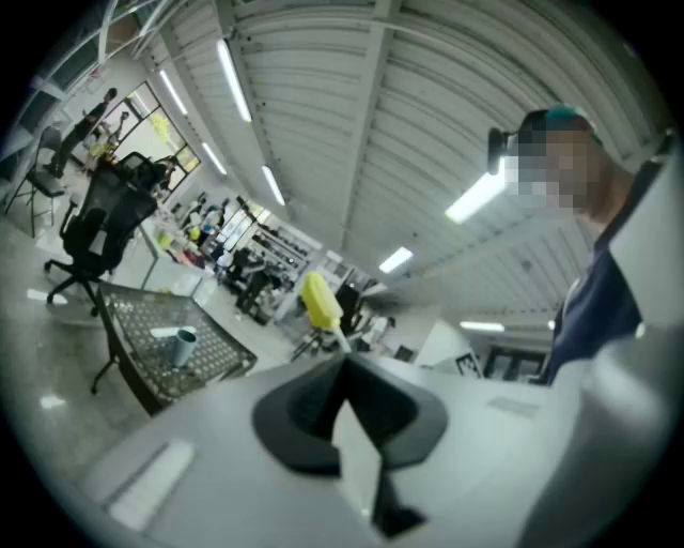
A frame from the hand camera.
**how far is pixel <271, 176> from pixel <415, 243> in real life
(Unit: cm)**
291.2 centimetres.

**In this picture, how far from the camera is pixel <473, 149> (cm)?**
97.7 centimetres.

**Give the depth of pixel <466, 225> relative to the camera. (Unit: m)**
1.710 metres.

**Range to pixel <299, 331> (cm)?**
420.8 centimetres.

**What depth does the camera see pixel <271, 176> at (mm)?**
2612 millimetres.

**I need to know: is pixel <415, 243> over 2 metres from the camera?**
Yes.

